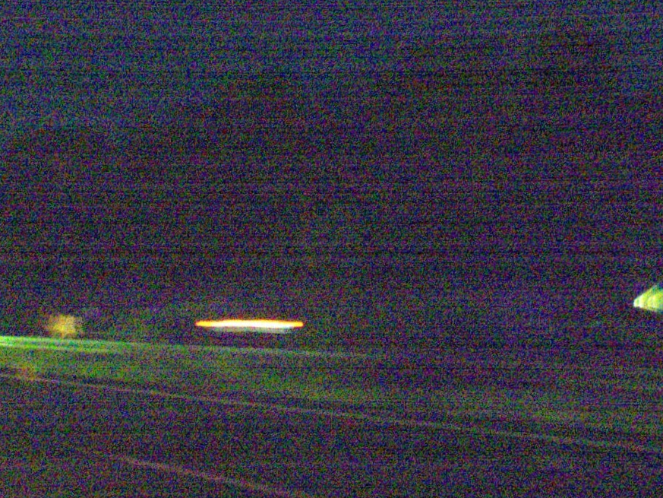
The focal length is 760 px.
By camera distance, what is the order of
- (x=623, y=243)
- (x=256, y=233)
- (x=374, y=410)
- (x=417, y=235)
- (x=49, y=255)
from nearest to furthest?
(x=374, y=410) → (x=623, y=243) → (x=417, y=235) → (x=256, y=233) → (x=49, y=255)

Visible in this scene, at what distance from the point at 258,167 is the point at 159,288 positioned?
11106mm

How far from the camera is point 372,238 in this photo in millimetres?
41759

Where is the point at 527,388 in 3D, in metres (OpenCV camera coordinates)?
(2.87, 2.02, 11.31)

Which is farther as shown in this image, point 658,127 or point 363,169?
point 363,169

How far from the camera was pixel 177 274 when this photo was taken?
51485 millimetres

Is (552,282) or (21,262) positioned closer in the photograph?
(552,282)

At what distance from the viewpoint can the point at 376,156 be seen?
4542 cm

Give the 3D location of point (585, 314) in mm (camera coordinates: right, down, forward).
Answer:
(10619, 2713, 32632)

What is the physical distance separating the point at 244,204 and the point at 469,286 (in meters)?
17.4

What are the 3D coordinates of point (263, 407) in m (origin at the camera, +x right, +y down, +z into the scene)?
(-1.04, 2.31, 11.26)

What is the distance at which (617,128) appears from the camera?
35.4 metres

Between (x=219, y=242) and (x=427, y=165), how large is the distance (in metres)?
15.0

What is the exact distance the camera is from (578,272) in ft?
114

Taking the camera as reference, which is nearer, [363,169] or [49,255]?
[363,169]

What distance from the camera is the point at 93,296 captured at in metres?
58.0

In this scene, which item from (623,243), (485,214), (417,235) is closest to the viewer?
(623,243)

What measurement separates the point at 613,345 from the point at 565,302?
2187cm

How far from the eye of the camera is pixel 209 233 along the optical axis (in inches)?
1915

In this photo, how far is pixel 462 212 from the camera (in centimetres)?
3838

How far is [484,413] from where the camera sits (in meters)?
10.7

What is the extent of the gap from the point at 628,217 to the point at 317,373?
2452 cm

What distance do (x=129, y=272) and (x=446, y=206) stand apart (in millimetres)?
25322
